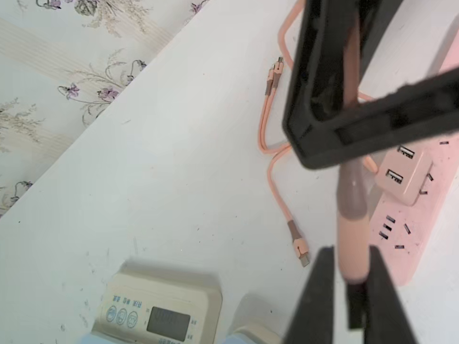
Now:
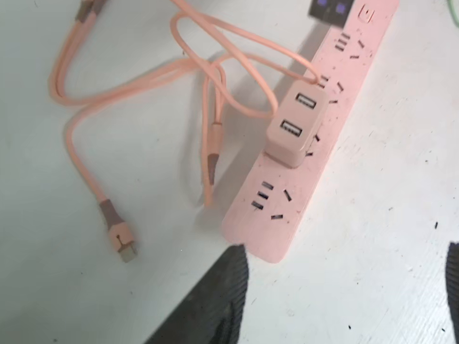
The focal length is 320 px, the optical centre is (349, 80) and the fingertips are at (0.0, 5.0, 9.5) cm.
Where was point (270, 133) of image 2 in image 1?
[377, 181]
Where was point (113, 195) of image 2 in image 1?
[295, 217]
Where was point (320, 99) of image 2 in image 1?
[423, 146]
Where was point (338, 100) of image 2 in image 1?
[449, 141]
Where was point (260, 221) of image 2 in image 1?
[386, 249]
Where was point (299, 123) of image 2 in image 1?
[400, 172]
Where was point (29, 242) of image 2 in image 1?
[255, 244]
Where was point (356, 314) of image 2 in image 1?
out of view
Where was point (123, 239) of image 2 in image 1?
[301, 250]
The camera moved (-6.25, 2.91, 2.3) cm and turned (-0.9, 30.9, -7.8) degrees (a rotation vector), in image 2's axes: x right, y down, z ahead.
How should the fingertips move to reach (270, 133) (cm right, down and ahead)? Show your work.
Same point in image 1: (377, 181)
Lens distortion: small
Corrected for the turn = (377, 181) rotated by (0.9, -30.9, 7.8) degrees = (178, 177)
Disparity in x = 178 - 270 = -92 px
Pixels from centre = 178 - 349 = -171 px
Depth = (focal length * move right - pixels from centre * move ahead) / disparity = (320 * (-6.25) - (-171) * 2.3) / (-92) = (-2000 - (-393.3)) / (-92) = -1606.7 / (-92) = 17.5 cm
Right of the camera ≈ -4.3 cm
Down from the camera ≈ 2.7 cm
Offset = (right, down, depth) - fingertips = (-4.3, 2.7, 17.5) - (0.0, 5.0, 9.5) = (-4.3, -2.3, 8.0) cm
Is that point where the fingertips would close? no
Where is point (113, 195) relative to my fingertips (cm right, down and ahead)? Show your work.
Same point in image 1: (295, 217)
Lens distortion: small
Corrected for the turn = (295, 217) rotated by (0.9, -30.9, 7.8) degrees = (51, 228)
Disparity in x = 51 - 113 = -62 px
Pixels from centre = 51 - 349 = -298 px
Depth = (focal length * move right - pixels from centre * move ahead) / disparity = (320 * (-6.25) - (-298) * 2.3) / (-62) = (-2000 - (-685.4)) / (-62) = -1314.6 / (-62) = 21.2 cm
Right of the camera ≈ -15.6 cm
Down from the camera ≈ 7.2 cm
Offset = (right, down, depth) - fingertips = (-15.6, 7.2, 21.2) - (0.0, 5.0, 9.5) = (-15.6, 2.2, 11.7) cm
Is that point where the fingertips would close? no
